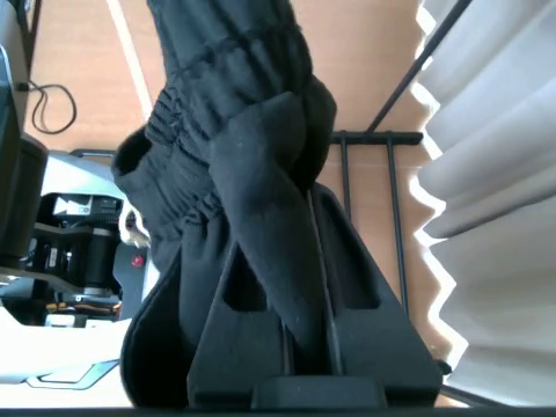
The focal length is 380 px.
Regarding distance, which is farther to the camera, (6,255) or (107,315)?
(107,315)

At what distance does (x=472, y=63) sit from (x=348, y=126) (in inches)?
16.71

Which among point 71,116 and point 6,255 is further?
point 71,116

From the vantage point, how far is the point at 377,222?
1.26 meters

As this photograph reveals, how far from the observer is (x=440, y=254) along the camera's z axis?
1.18m

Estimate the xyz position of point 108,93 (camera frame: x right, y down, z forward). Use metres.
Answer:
(-0.579, -0.394, 1.243)

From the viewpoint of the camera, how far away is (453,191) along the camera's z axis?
117.3 centimetres

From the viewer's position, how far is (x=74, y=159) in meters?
0.98

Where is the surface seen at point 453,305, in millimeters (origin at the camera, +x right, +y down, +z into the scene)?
(520, 287, 1119)

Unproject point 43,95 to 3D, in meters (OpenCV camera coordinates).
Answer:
(-0.792, -0.382, 1.214)

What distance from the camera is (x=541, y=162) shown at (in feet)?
2.78

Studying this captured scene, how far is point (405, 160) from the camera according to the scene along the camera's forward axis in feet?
4.38

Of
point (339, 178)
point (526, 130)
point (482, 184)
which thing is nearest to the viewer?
point (526, 130)

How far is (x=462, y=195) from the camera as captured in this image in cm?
115.0

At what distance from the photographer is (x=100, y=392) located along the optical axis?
89.8 cm

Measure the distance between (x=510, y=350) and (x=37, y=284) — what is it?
1.26m

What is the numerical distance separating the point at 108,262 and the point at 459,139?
1090 millimetres

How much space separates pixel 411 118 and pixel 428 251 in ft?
1.63

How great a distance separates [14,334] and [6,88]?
734mm

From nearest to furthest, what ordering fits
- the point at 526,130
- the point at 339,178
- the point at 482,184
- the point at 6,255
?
the point at 6,255
the point at 526,130
the point at 482,184
the point at 339,178

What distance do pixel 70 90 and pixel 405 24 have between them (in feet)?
4.26

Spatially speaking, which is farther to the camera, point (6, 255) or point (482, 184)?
point (482, 184)

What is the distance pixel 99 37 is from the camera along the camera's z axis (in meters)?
1.29
